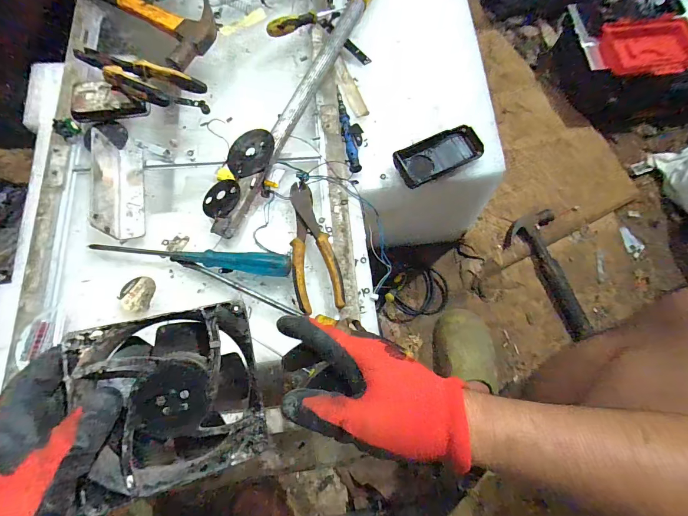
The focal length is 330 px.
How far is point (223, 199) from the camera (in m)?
0.430
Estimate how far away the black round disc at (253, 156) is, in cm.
44.8
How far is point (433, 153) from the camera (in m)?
0.452
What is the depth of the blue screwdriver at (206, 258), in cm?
41.2
